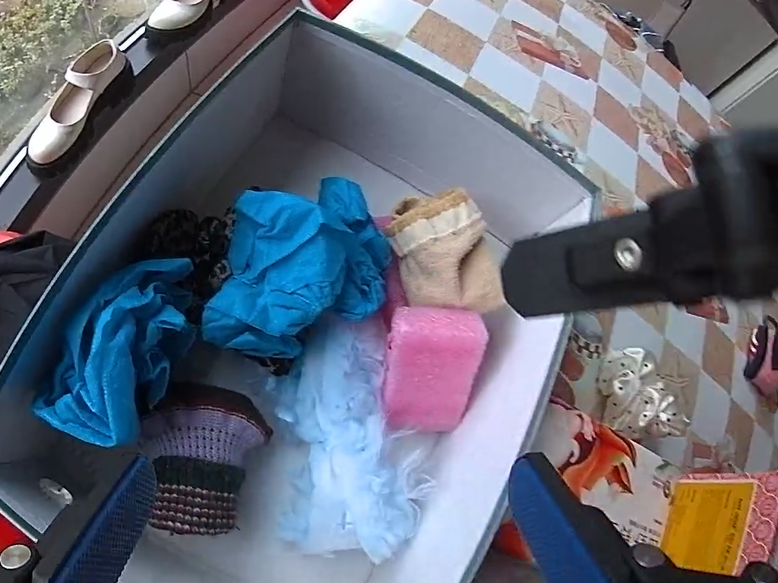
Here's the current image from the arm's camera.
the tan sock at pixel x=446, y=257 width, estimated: 0.05 m
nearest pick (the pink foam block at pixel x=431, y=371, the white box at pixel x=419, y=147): The pink foam block
